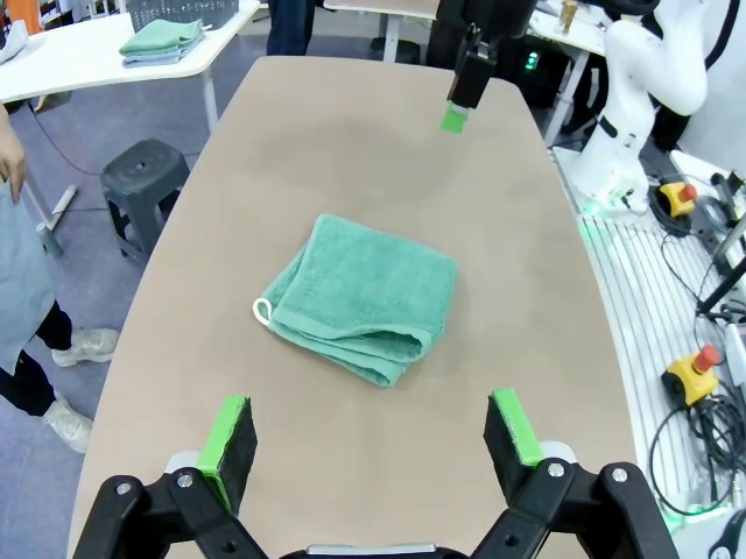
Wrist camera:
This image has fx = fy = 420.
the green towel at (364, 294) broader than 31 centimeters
nope

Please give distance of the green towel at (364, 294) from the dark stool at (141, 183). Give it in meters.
about 1.123 meters

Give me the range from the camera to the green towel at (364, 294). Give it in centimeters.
about 47.7 centimeters

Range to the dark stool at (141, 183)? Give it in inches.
about 48.5 inches

